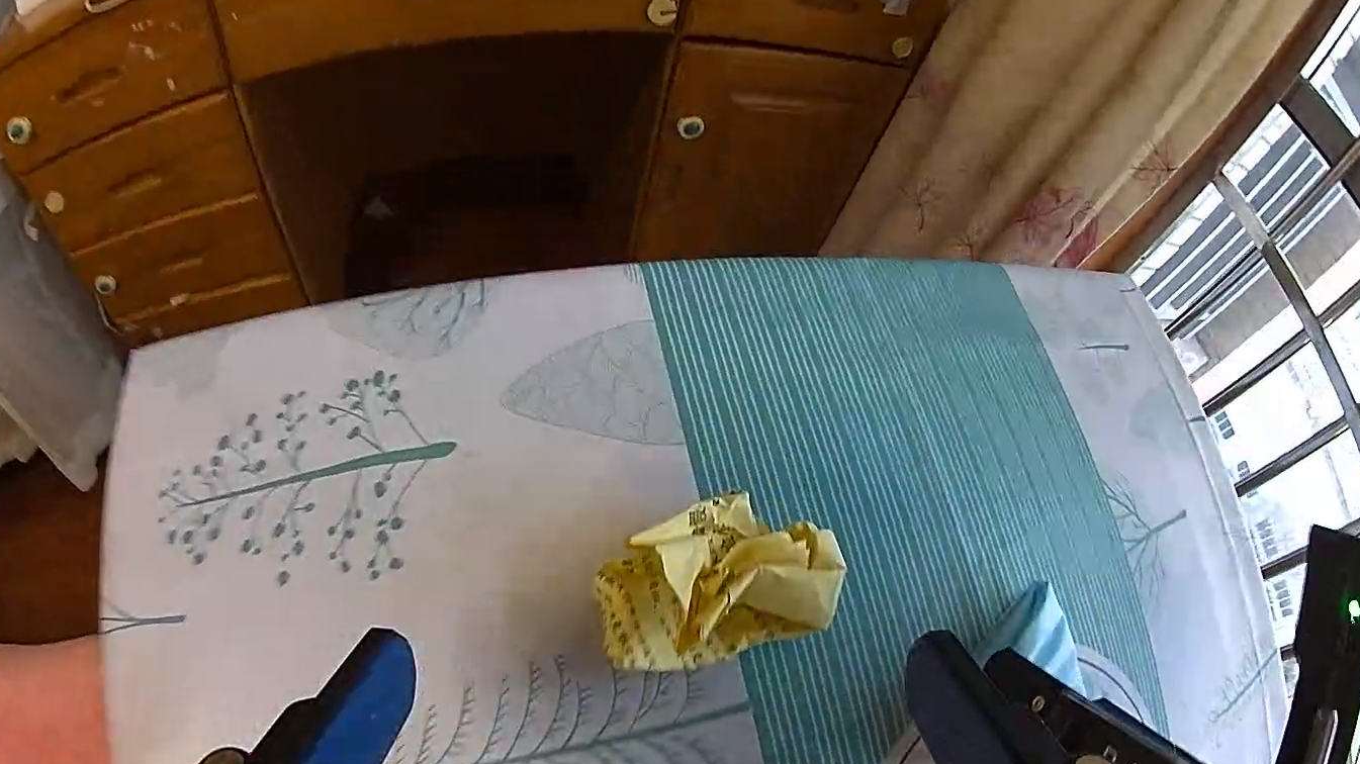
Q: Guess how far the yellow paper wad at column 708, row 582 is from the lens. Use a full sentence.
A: The camera sees the yellow paper wad at column 708, row 582 at a depth of 17.0 centimetres.
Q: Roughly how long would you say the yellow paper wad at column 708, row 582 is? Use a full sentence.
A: The longest visible dimension of the yellow paper wad at column 708, row 582 is 7.6 centimetres.
